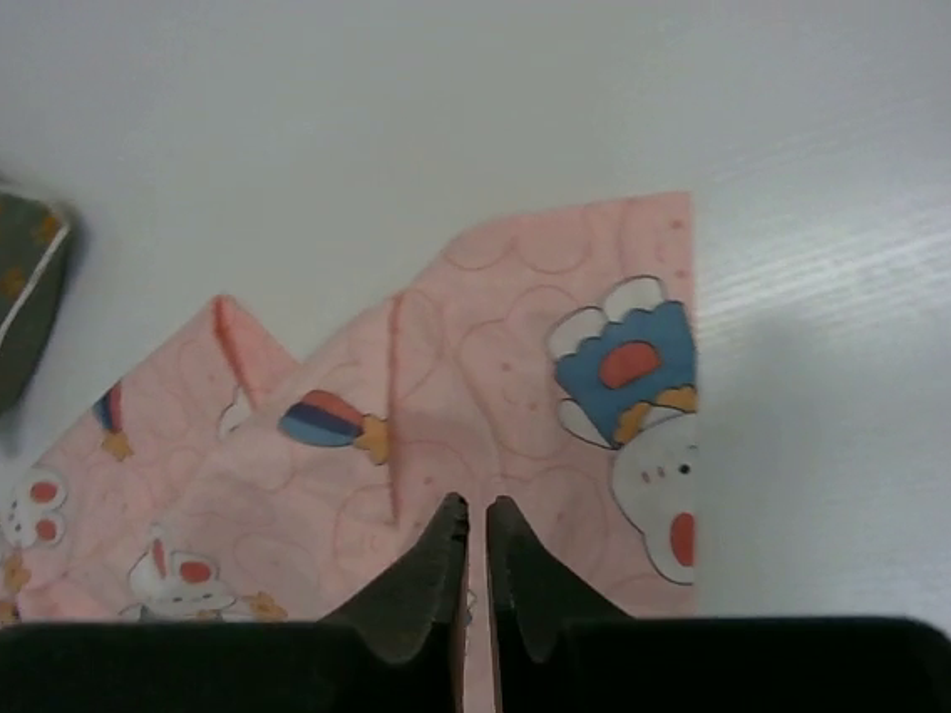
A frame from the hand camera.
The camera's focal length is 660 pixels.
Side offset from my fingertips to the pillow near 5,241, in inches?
11.2 inches to the left
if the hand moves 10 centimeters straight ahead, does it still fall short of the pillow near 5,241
yes
